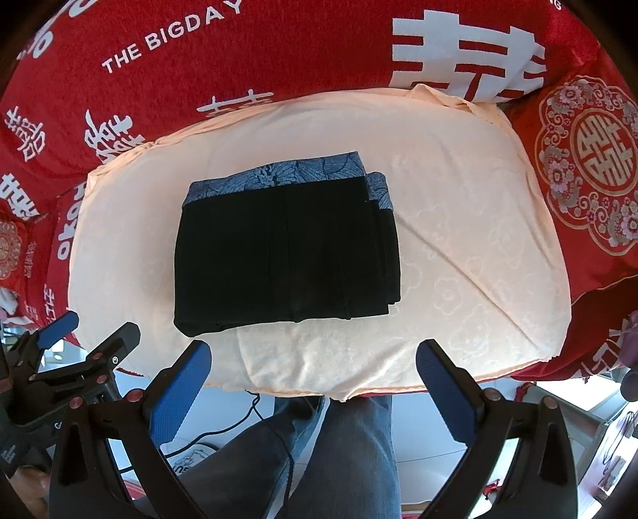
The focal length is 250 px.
How long would a straight line from pixel (308,390) to pixel (343,246) be?
A) 22.2 centimetres
B) 31.5 centimetres
Answer: A)
Which one's nearer, pixel (343,246) or pixel (440,264)?
A) pixel (440,264)
B) pixel (343,246)
Answer: B)
Pixel (464,315) — depth?
A) 30.1 centimetres
B) 16.4 centimetres
Answer: A)
Now determine: pixel (295,286) or pixel (262,86), which is farther from the camera?
A) pixel (262,86)
B) pixel (295,286)
Answer: A)
What's the camera depth reading for pixel (308,390)?
A) 33.8 centimetres
B) 113.6 centimetres
C) 62.0 centimetres
Answer: A)
What is the depth value of pixel (487,249)?
A) 49.1 centimetres
B) 30.2 centimetres
C) 129.8 centimetres
D) 79.8 centimetres
Answer: B)
how far pixel (464,315) from pixel (262,86)
A) 27.5 centimetres
B) 49.3 centimetres
C) 88.1 centimetres
D) 15.4 centimetres
Answer: B)
